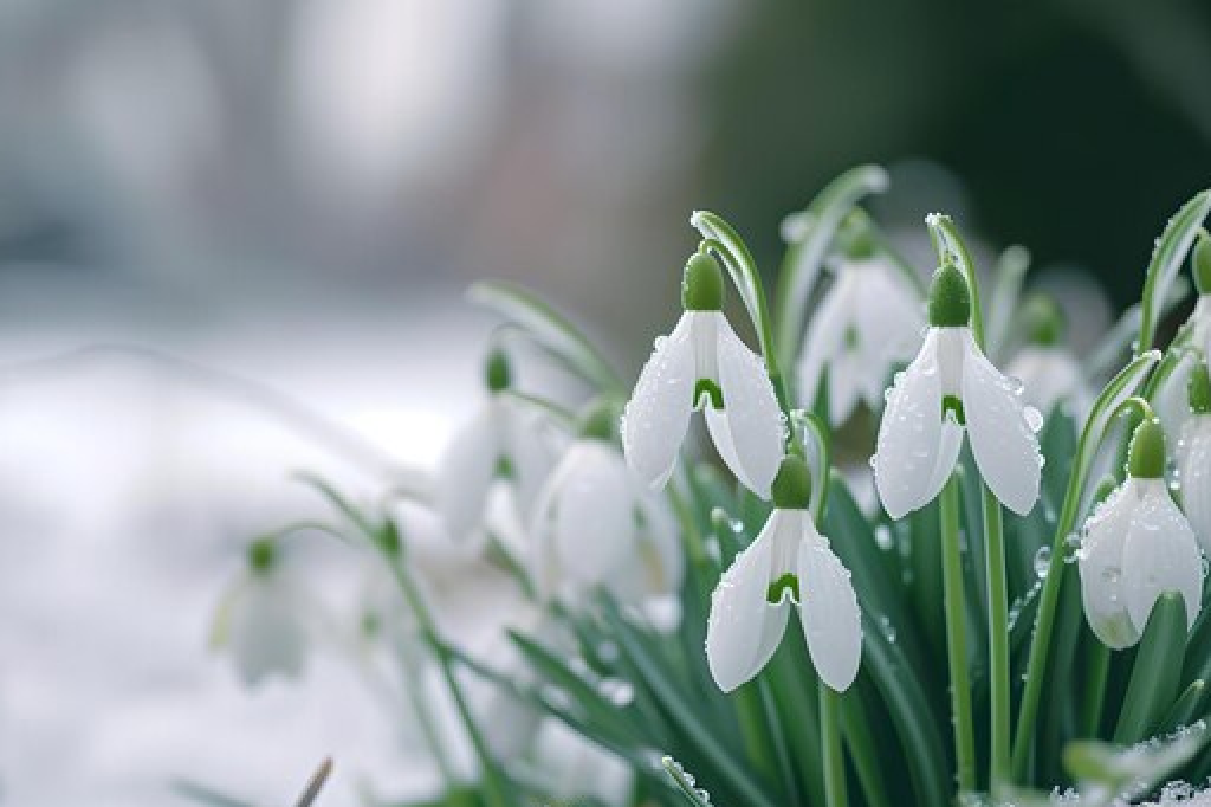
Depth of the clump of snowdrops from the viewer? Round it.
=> 41 centimeters
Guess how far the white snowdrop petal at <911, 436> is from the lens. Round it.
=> 35 centimeters
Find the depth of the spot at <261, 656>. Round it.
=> 49 centimeters
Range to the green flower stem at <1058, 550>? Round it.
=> 37 centimeters
